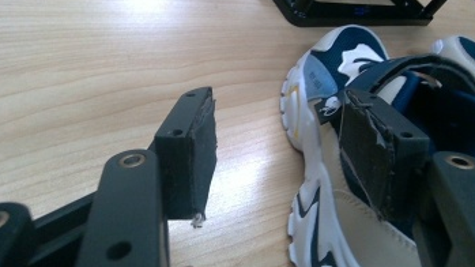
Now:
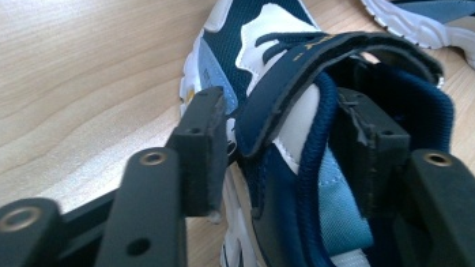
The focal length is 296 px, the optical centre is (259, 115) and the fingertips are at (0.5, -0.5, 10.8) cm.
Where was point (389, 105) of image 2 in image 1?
[444, 115]
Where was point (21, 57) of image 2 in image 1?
[185, 38]
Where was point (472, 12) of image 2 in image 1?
out of view
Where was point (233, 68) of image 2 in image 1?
[336, 72]
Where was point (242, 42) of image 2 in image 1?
[343, 60]
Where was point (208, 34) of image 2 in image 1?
[316, 53]
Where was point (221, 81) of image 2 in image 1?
[326, 77]
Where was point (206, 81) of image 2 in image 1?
[311, 78]
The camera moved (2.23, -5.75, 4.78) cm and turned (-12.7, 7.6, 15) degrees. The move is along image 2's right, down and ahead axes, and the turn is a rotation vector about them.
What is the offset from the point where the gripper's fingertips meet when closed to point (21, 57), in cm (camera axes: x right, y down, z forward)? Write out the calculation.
Match in image 1: (185, 38)
Lens distortion: small
Corrected for the turn = (185, 38) rotated by (12.7, -7.6, -15) degrees = (104, -12)
Shift in x = 104 - 21 = 83 px
Pixels from centre = 104 - 259 = -155 px
Depth = (focal length × move right - pixels from centre × move ahead) / shift = (296 × 2.23 - (-155) × 4.78) / 83 = (660.08 - (-740.9)) / 83 = 1400.98 / 83 = 16.9 cm
Right of the camera ≈ -13.8 cm
Down from the camera ≈ -3.3 cm
Offset = (right, down, depth) - fingertips = (-13.8, -3.3, 16.9) - (0.5, -0.5, 10.8) = (-14.3, -2.8, 6.1) cm
Would closing now pinch that exact spot? no
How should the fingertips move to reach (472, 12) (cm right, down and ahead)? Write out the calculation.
Match in image 1: out of view, so can't triangulate
Depth ≈ 25.7 cm
Right of the camera ≈ 18.7 cm
Down from the camera ≈ -9.0 cm
Offset = (right, down, depth) - fingertips = (18.7, -9.0, 25.7) - (0.5, -0.5, 10.8) = (18.2, -8.5, 14.9) cm
Would closing now pinch that exact spot? no
